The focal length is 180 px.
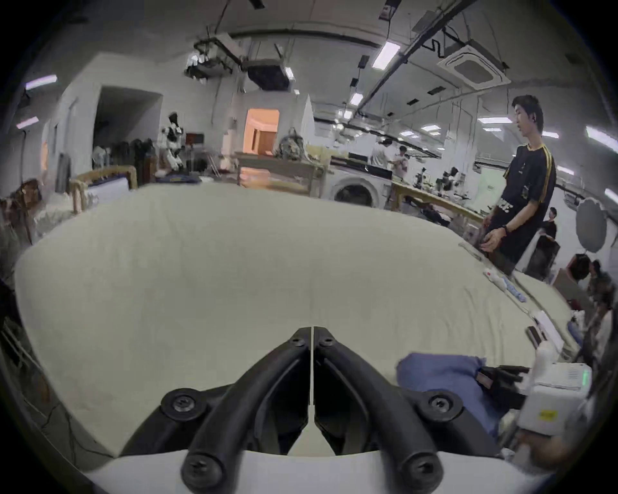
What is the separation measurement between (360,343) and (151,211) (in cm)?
68.9

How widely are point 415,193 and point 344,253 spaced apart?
1.442 metres

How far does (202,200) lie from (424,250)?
0.884 m

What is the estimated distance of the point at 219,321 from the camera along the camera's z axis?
0.743 ft

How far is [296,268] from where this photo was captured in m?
0.379

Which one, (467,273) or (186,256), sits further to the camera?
(467,273)

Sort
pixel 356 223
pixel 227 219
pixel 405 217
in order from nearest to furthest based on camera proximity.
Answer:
pixel 227 219, pixel 356 223, pixel 405 217

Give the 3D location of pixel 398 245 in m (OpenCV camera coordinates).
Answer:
(0.312, -0.007, 0.595)

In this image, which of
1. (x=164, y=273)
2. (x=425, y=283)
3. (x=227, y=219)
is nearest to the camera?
(x=164, y=273)

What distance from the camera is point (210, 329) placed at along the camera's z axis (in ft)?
0.691

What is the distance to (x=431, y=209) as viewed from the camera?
3.703 metres

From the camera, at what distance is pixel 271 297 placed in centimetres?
29.2

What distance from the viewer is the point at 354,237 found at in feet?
1.925

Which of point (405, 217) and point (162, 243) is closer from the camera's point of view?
point (162, 243)

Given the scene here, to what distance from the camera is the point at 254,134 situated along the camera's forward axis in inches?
214.39

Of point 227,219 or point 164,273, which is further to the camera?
point 227,219

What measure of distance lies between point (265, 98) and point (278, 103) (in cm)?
49.1

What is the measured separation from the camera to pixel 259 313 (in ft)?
0.846

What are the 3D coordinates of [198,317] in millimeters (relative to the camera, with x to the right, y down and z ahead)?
(-158, 101, 220)

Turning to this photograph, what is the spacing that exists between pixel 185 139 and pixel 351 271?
5.540m

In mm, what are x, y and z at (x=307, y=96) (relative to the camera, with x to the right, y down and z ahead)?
(-68, -5016, 4718)

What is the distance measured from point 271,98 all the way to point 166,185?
615.1cm

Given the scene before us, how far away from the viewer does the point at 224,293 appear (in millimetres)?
274
